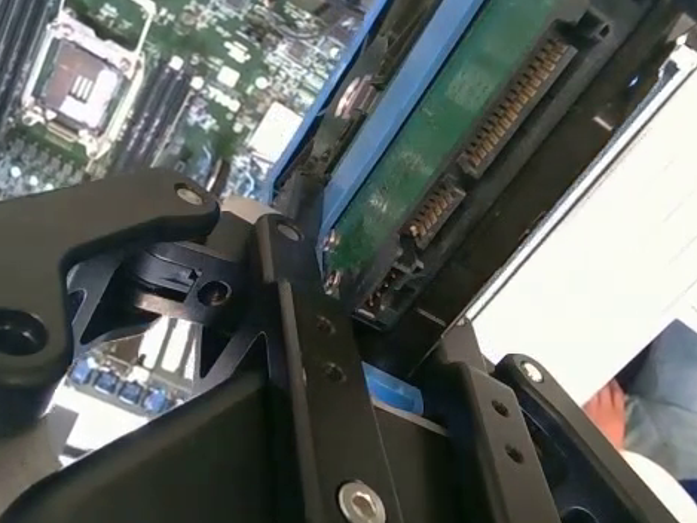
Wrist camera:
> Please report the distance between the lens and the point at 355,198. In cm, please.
It's 13 centimetres away.
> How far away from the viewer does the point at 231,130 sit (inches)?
Its depth is about 19 inches.
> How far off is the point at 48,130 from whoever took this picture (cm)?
It's roughly 48 centimetres from the lens.
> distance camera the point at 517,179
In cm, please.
Approximately 10 centimetres.
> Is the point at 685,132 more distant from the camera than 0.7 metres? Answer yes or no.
no
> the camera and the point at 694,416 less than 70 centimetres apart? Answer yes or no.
no
